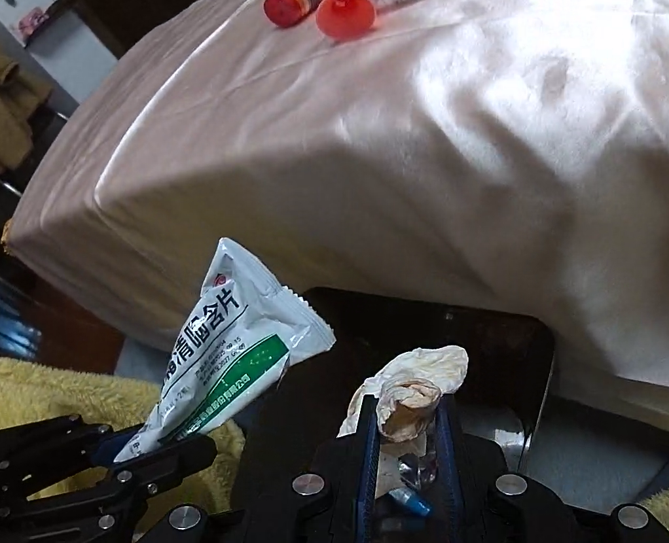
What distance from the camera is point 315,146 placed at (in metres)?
0.144

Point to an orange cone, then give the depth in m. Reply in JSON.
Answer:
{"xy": [343, 4], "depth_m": 0.165}

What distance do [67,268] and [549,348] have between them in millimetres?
475

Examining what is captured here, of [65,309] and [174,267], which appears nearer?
[174,267]

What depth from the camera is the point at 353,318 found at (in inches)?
11.13

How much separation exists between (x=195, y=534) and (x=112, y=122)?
0.400 m

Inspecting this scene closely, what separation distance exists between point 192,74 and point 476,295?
260 mm

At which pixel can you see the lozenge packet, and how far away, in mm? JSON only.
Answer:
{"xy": [232, 352], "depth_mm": 178}

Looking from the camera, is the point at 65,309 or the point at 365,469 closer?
the point at 365,469

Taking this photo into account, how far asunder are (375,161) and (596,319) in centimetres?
12.7

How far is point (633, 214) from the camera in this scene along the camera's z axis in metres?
0.104

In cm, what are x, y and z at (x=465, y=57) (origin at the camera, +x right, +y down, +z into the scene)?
(4.5, -8.1, 13.0)

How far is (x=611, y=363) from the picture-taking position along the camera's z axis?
18.3cm

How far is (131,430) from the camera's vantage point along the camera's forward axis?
17.2cm

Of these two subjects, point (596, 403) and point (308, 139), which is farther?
point (596, 403)

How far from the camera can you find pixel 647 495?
25.9cm

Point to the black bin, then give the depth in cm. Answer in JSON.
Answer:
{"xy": [506, 352], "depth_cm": 21.6}

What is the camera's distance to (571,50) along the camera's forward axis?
0.357 ft

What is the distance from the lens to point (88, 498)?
11.1 centimetres

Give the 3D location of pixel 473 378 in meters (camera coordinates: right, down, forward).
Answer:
(0.081, 0.063, 0.222)
